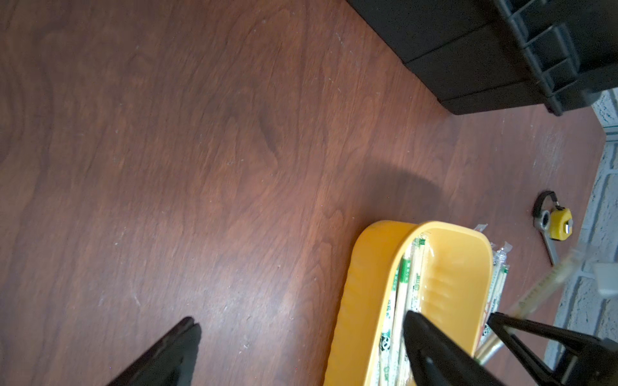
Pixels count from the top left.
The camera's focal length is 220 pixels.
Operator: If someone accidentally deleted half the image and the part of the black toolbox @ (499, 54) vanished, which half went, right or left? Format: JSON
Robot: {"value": "right"}
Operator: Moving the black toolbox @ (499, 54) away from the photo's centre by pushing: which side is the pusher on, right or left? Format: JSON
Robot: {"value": "left"}
